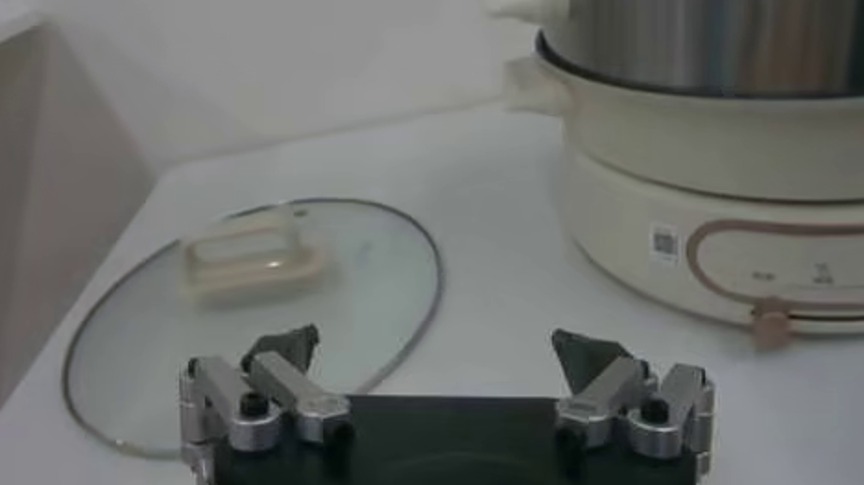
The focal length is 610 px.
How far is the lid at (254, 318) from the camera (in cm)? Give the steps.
Actual span ≈ 28.1 cm
Edge pixels: (63, 384), (438, 255)
Apparent span = sqrt((438 - 63)^2 + (384 - 255)^2) = 397 px
Distance = focal length * actual span / apparent span = 610 * 28.1 / 397 = 43.2 cm
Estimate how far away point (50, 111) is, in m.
0.72
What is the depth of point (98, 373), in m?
0.42
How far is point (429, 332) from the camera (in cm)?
40.3
